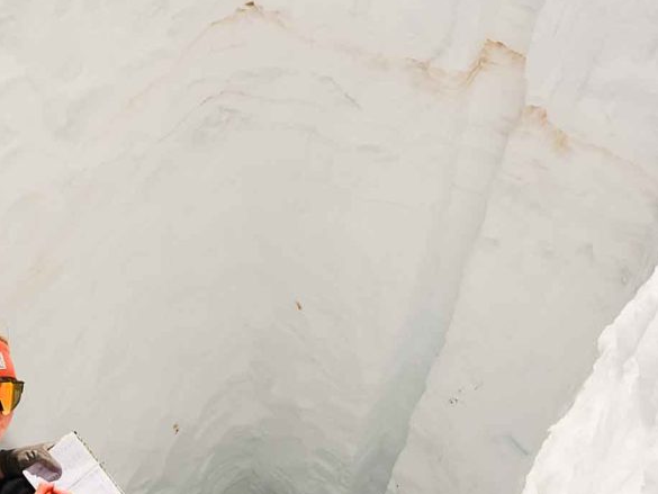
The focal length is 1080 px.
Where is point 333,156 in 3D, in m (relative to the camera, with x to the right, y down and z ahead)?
(0.01, -0.41, 4.95)

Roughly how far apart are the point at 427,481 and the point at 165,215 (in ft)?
6.01

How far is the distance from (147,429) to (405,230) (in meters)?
1.55

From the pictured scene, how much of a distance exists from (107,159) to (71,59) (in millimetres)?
489

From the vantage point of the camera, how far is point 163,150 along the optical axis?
15.2 feet

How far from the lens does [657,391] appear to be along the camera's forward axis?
2.58 meters

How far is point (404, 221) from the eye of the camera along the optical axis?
4.92 metres

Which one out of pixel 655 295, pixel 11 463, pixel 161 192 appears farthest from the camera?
pixel 161 192

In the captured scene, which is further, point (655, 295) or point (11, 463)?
point (11, 463)

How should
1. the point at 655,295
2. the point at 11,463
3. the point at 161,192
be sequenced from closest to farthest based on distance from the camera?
the point at 655,295 → the point at 11,463 → the point at 161,192

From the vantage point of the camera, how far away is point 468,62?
4432mm

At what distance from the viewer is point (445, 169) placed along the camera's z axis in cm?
472

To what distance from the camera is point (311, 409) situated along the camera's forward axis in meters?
5.70

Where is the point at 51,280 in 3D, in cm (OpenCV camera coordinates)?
(-112, 14, 423)

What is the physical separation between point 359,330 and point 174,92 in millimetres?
1515

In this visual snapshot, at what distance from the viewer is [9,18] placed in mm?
3674

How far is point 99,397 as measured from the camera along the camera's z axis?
4.75m

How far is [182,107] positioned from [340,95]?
0.71 meters

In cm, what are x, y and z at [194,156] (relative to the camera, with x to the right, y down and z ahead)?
(-62, -41, 481)

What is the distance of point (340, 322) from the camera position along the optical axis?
5.34 m

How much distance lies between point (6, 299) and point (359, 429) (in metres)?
2.17

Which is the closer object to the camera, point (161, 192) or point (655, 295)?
point (655, 295)
